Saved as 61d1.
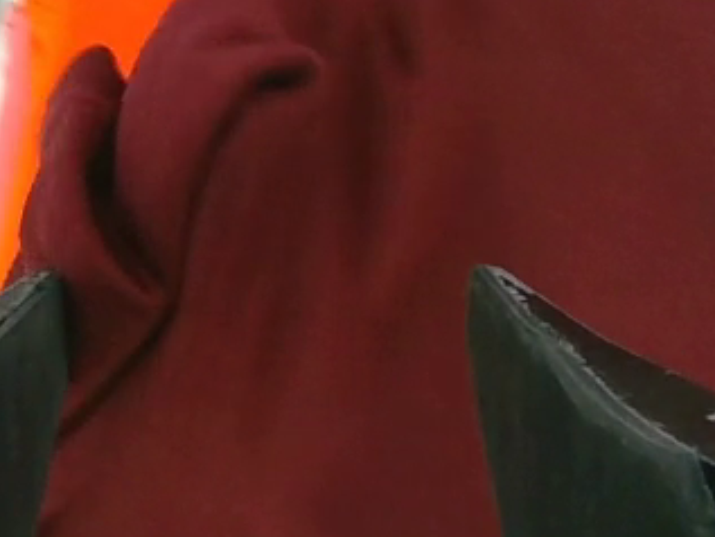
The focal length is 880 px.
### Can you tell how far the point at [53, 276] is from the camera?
Close to 0.135 metres.

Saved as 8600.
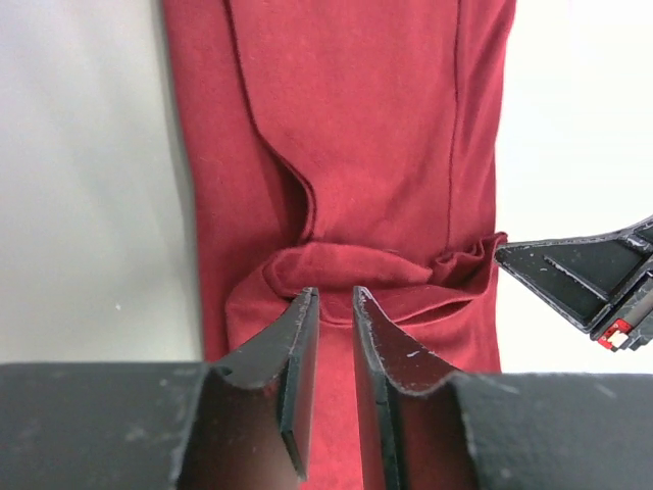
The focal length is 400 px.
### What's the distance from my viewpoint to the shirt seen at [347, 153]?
0.201 metres.

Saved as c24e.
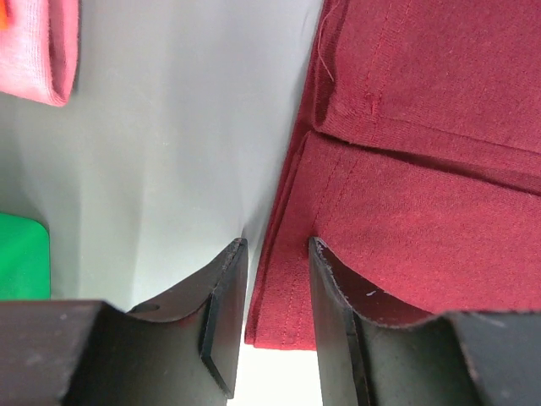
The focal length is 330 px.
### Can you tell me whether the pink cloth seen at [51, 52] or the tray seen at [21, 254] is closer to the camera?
The pink cloth is closer.

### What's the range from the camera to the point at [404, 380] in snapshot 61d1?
Looks like 0.199 metres.

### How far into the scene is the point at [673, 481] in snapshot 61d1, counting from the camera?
0.078 metres, roughly.

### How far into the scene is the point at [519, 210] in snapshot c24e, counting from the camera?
It's about 0.142 metres away.

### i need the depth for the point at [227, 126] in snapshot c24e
About 0.130 metres from the camera.

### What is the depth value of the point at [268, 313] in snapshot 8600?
Close to 0.167 metres.

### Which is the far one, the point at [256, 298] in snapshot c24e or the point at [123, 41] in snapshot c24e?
That's the point at [256, 298] in snapshot c24e.

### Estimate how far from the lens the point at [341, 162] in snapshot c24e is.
About 0.133 metres.

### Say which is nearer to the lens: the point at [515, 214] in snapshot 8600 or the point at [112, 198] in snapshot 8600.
Looks like the point at [112, 198] in snapshot 8600.

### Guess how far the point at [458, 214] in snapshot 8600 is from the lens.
The point at [458, 214] in snapshot 8600 sits about 0.278 metres away.

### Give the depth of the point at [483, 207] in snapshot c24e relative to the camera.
Estimated at 0.142 metres.

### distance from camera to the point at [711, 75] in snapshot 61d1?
It's 0.189 metres away.

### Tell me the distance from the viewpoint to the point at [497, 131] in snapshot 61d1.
The depth is 0.196 metres.

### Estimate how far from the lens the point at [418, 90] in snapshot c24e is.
0.120 metres.

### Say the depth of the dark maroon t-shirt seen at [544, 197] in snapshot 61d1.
Around 0.196 metres.

